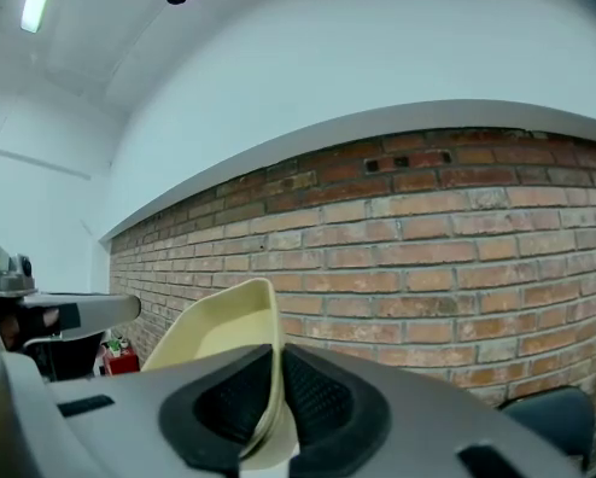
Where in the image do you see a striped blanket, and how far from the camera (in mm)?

I don't see any striped blanket in this image.

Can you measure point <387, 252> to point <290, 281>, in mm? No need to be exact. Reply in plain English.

A string stretched from point <387, 252> to point <290, 281> would measure 255 mm.

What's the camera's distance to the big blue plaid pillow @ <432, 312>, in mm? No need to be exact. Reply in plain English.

This image doesn't seem to have a big blue plaid pillow in it.

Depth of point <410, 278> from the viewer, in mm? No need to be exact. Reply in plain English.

Looking through the camera, point <410, 278> is about 369 mm away.

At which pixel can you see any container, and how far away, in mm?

<209, 324>, 174 mm

